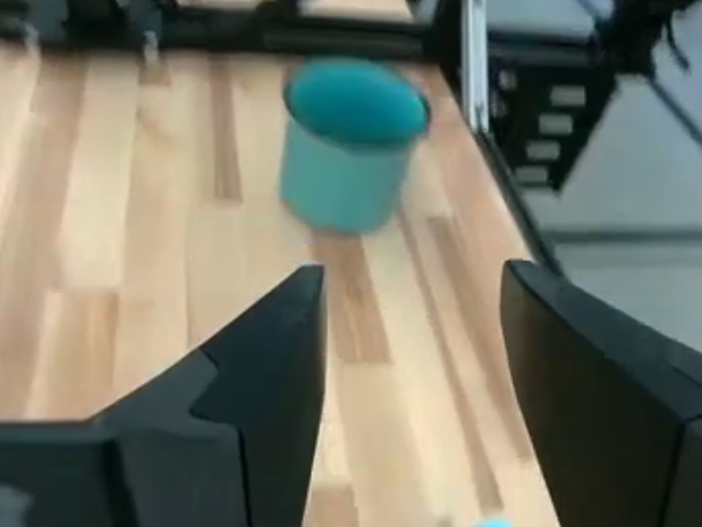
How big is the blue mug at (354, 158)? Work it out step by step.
True size ≈ 13.5 cm
Endpoints: (351, 233), (360, 62)
Size in the image = √((360 − 351)² + (233 − 62)²) = 171 px
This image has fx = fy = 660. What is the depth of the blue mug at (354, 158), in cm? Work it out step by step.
Distance from the camera = focal length × true size / size in the image = 660 × 13.5 / 171 = 52.1 cm
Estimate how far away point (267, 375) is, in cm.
6.8
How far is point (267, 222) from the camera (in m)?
0.515
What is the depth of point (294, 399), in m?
0.078
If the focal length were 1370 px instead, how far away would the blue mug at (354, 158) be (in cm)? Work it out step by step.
Distance from the camera = focal length × true size / size in the image = 1370 × 13.5 / 171 = 108.2 cm
